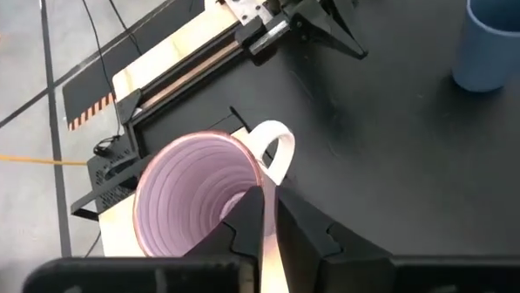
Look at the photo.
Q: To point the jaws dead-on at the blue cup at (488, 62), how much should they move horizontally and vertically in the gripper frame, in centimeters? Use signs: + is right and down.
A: (25.6, -4.2)
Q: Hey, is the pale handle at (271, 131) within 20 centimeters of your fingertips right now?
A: yes
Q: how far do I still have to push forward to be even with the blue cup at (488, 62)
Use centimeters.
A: 22.3
